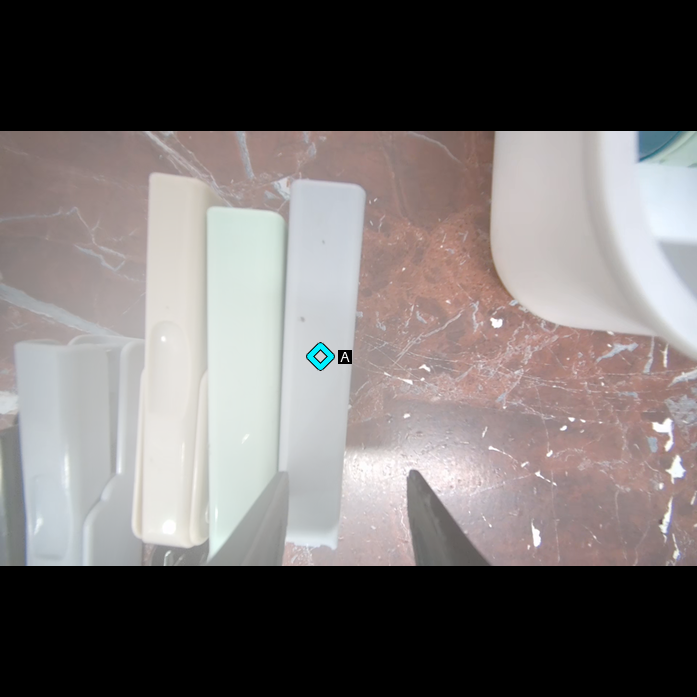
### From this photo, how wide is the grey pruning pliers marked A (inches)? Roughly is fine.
About 1 in

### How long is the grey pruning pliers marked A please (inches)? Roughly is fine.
About 5 in

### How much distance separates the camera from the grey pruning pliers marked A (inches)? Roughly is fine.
About 4 in

